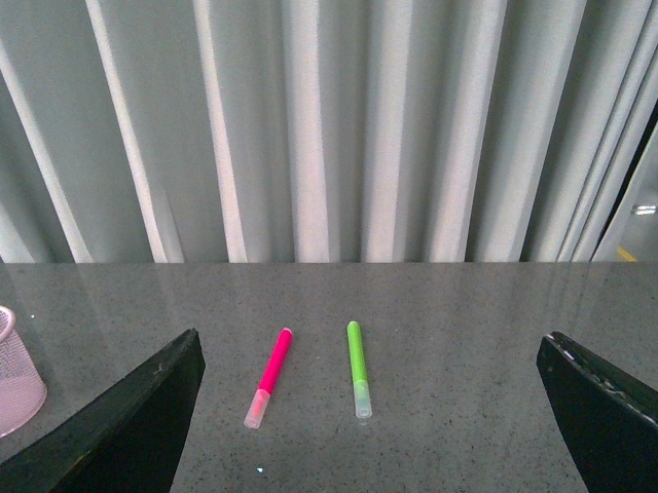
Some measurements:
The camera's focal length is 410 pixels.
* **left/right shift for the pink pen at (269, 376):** 72 mm to the left
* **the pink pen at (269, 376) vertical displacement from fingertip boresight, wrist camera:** 263 mm down
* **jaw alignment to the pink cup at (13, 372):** 307 mm to the left and 221 mm down
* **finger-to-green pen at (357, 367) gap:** 364 mm
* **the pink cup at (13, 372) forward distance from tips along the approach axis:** 198 mm
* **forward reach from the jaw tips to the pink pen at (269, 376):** 233 mm
